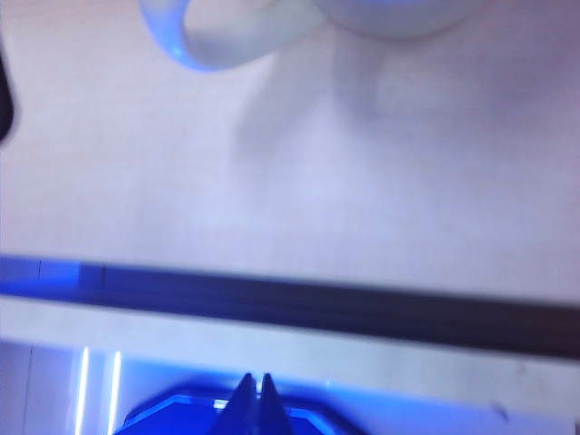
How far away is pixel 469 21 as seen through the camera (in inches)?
5.57

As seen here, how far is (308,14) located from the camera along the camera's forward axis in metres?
0.155

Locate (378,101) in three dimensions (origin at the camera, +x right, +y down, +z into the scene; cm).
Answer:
(3.2, -4.2, 14.7)

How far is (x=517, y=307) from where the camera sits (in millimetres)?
134

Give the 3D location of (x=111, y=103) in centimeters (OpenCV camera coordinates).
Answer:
(-7.4, -4.8, 17.4)

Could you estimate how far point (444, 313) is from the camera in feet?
0.462

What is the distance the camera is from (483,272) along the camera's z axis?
0.135 metres

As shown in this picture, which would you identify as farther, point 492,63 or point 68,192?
point 68,192

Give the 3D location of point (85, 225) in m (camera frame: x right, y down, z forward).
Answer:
(-0.084, 0.003, 0.172)

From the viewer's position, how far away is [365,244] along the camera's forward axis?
145 mm

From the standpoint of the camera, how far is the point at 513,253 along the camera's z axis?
133 mm

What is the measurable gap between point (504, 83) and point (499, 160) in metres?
0.026

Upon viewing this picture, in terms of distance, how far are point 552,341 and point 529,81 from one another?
0.085 m

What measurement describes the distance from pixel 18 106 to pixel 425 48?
0.173 metres

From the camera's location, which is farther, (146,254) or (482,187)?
(146,254)

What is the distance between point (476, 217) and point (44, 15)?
0.200m

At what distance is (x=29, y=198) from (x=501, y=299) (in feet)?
0.622

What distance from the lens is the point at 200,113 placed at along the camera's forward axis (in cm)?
16.4

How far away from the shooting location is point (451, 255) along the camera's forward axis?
5.42 inches

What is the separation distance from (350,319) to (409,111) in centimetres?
7.7

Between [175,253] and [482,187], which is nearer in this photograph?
[482,187]
